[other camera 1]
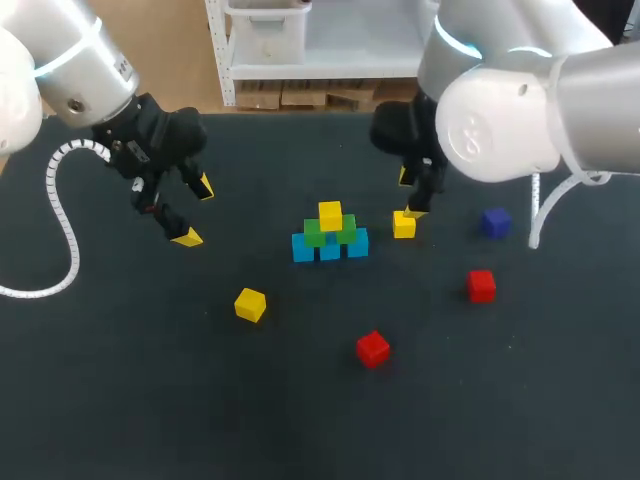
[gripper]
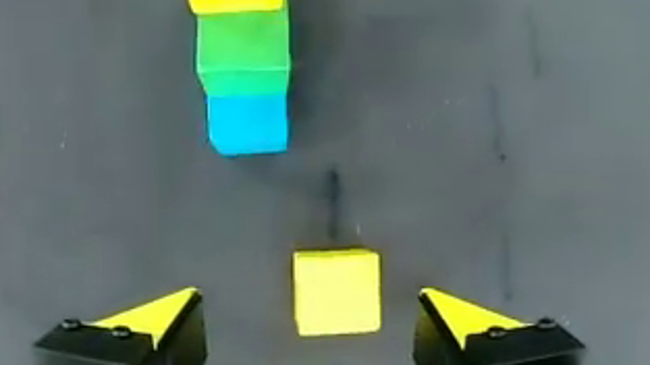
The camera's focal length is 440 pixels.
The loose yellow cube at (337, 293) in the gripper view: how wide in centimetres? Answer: 3.2 cm
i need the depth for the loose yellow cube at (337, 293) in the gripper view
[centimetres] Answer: 15.2 cm
